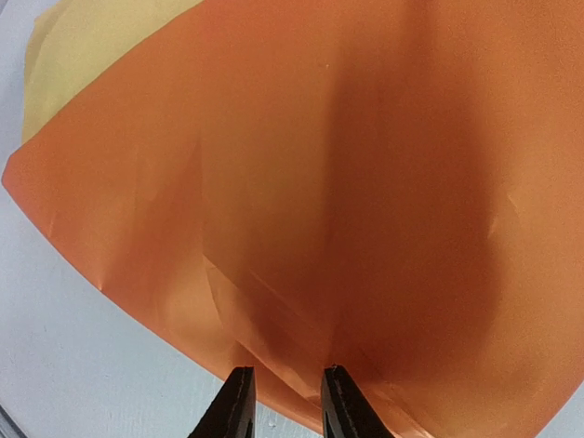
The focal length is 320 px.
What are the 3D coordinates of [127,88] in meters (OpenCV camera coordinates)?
(-0.095, -0.076, 0.159)

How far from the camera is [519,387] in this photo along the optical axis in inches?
3.55

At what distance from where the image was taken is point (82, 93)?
0.575ft

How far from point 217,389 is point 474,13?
20.1cm

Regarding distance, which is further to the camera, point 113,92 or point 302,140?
point 113,92

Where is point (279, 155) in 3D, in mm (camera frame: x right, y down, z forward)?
(-5, -24, 121)

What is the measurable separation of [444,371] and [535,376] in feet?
0.13

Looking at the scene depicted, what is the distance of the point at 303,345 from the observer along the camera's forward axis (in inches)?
4.50

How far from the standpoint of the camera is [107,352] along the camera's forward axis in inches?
5.82

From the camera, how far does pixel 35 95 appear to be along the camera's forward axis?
20.2 cm

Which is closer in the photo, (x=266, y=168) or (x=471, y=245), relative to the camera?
(x=471, y=245)

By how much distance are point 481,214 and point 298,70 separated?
8.9 cm

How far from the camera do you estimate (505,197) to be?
0.317 feet

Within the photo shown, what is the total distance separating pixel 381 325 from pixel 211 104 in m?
0.12

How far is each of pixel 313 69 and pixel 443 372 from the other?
127mm

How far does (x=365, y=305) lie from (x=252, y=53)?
0.12 m

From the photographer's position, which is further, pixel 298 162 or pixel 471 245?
pixel 298 162

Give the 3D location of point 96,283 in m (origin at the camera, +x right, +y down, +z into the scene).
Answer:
(-0.108, 0.036, 0.153)

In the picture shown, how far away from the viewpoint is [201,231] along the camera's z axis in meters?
0.13

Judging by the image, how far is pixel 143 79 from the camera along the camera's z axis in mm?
155

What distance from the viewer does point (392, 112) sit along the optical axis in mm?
110
